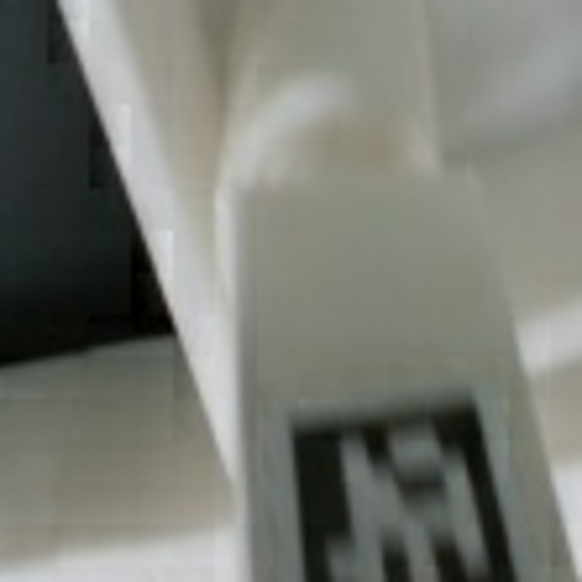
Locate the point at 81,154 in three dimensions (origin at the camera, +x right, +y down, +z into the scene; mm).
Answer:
(-38, -14, 154)

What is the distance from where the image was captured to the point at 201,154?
128mm

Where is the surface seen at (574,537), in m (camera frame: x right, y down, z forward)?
(0.050, 0.025, 0.144)

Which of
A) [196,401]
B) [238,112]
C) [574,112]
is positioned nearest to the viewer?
[238,112]

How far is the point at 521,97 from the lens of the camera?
0.460 feet

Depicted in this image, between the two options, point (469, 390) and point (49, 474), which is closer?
point (469, 390)

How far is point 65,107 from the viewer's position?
150 mm

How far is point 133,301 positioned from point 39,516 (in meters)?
0.029

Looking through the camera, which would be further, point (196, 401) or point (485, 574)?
point (196, 401)

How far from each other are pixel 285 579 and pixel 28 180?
0.315ft

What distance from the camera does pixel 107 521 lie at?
15.3cm

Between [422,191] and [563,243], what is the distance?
43mm

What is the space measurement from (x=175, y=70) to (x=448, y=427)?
5.6 centimetres

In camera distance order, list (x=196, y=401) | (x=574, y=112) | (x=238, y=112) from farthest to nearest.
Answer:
(x=196, y=401) → (x=574, y=112) → (x=238, y=112)

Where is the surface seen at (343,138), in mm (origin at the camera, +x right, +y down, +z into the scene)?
(7, -11, 111)

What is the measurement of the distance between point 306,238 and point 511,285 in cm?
4.7

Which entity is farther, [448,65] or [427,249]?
[448,65]

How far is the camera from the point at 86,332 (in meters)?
0.172

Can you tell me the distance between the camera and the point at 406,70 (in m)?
0.117

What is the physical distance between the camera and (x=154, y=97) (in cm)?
11.5

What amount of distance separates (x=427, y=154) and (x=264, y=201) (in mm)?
26

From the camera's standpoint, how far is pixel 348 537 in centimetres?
7.9

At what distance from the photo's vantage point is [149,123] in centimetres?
11.3
